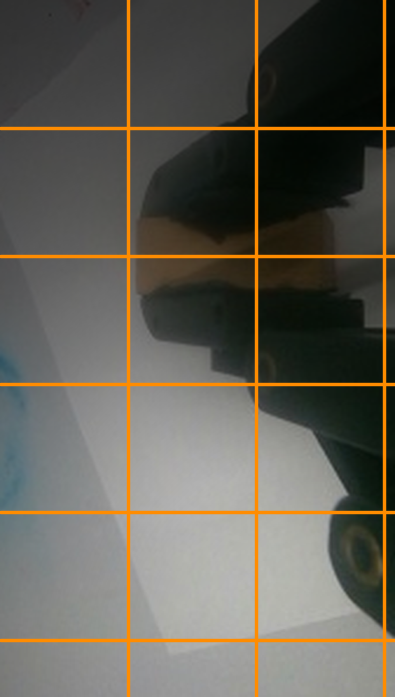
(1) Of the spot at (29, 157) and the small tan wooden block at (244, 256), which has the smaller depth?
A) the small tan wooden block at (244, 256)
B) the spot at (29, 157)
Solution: A
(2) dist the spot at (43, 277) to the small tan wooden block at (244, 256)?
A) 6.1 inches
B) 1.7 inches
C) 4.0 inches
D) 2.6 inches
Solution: D
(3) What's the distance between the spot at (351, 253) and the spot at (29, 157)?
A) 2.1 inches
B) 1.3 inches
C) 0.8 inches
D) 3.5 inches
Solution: D
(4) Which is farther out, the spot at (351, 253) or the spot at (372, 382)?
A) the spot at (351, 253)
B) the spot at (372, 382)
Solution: A
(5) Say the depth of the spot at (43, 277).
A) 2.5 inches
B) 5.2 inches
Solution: B
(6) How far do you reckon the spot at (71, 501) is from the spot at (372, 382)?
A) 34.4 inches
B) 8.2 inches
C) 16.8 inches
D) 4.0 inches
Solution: D
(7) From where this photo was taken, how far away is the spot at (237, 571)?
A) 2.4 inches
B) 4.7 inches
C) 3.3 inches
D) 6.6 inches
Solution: B
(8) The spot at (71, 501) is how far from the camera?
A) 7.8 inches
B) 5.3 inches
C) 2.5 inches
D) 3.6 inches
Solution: B
